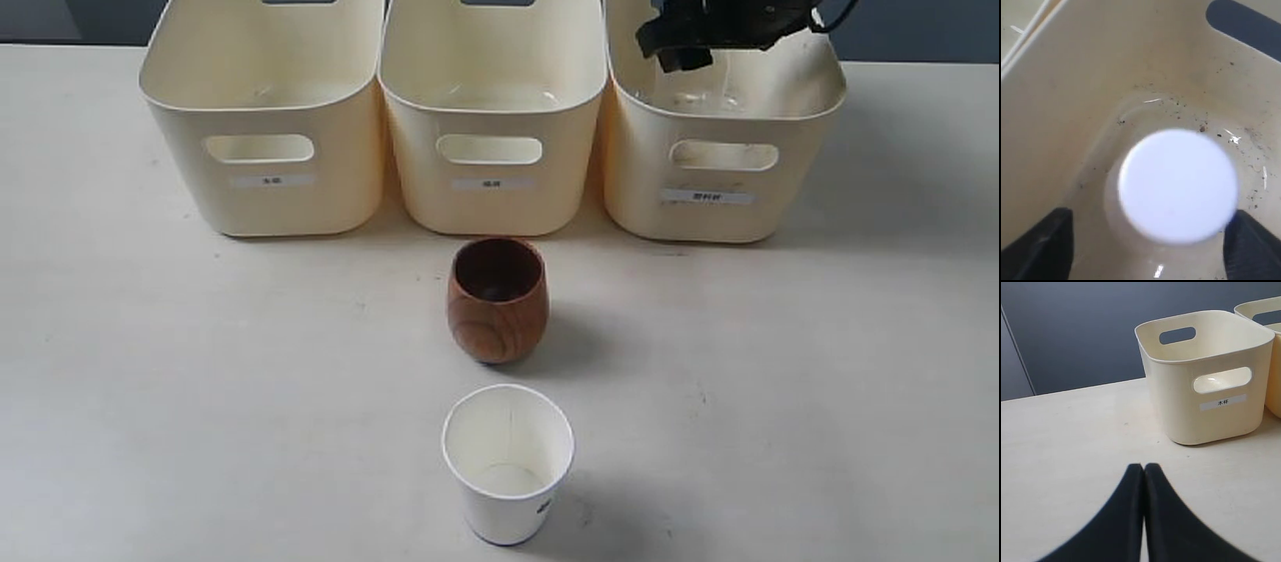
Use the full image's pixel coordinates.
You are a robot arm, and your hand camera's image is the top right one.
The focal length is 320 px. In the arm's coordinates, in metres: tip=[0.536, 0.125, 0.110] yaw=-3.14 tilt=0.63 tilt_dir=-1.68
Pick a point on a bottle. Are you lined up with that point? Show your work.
Bottle: pixel (1177, 185)
Going straight down, the gripper lands at: (1151, 231)
Offset right in the image ≈ 0.006 m
Offset up in the image ≈ 0.014 m
Image right, in the arm's axes = (cos(yaw), sin(yaw)) = (cos(-3.14), sin(-3.14)) = (-1.000, -0.002)
Image up, in the arm's axes = (-sin(yaw), cos(yaw)) = (0.002, -1.000)
Move = offset right * image right + offset up * image up = 0.006 * (-1.000, -0.002) + 0.014 * (0.002, -1.000) = (-0.006, -0.014) m
Goal = tip + move = (0.536, 0.125) + (-0.006, -0.014) = (0.530, 0.111) m
Distance to move = sqrt((-0.006)^2 + (-0.014)^2) = 0.015 m
Lined up (within 0.02 m)? 0.015 < 0.02, so yes
